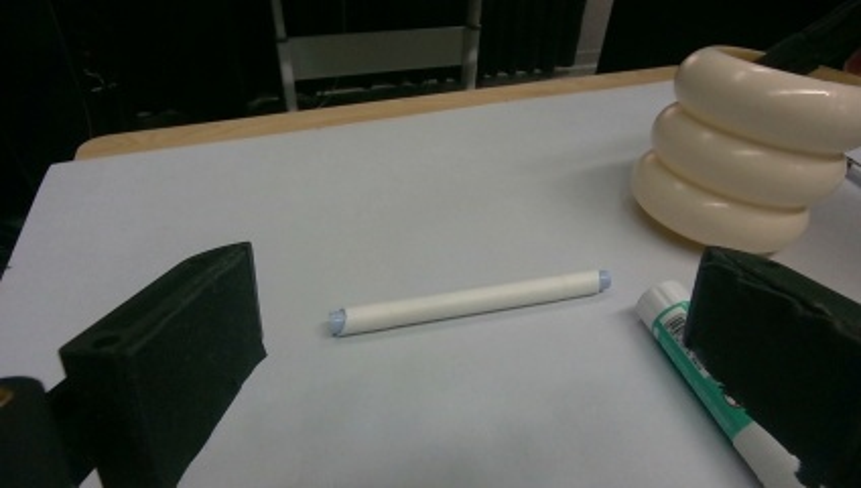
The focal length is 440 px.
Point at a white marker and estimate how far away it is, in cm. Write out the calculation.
Location: (474, 299)
Edges: (329, 324), (610, 282)
Apparent size = sqrt((610 - 329)^2 + (324 - 282)^2) = 284 px
True size: about 14.9 cm
Depth = focal length * true size / apparent size = 440 * 14.9 / 284 = 23.1 cm
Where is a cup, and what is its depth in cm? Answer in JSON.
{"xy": [756, 153], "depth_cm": 22.5}
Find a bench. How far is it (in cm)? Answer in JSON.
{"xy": [407, 184], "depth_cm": 32.6}
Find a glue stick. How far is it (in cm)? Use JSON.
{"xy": [709, 393], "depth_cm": 17.8}
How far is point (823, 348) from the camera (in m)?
0.06
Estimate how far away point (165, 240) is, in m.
0.26
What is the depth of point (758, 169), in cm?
22.6
